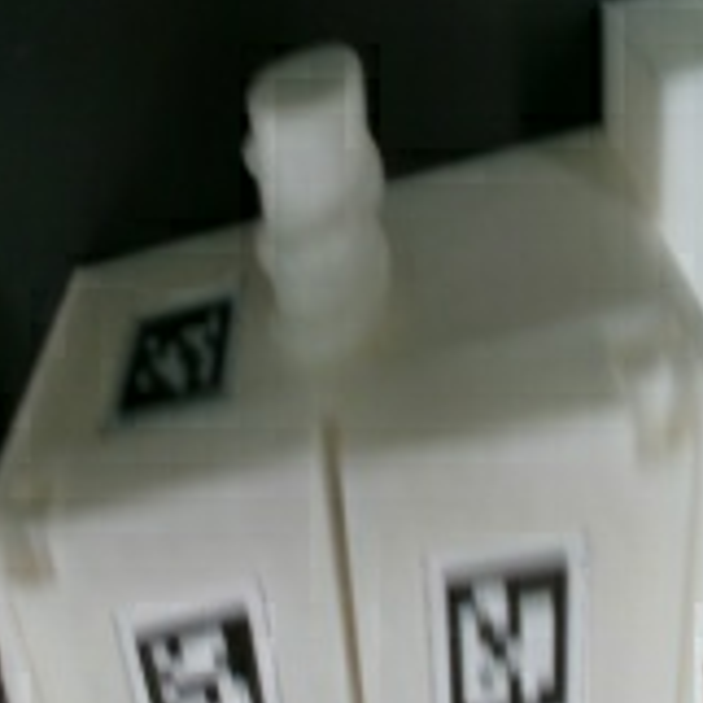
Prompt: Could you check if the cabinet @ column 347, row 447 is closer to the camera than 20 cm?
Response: yes

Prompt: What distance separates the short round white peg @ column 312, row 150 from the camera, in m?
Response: 0.113 m

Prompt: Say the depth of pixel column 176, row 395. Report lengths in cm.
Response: 12.3 cm

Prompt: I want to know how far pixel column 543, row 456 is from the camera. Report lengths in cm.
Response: 10.6 cm

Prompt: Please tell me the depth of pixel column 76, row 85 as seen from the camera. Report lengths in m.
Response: 0.147 m

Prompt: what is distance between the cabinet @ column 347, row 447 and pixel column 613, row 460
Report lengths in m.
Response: 0.040 m

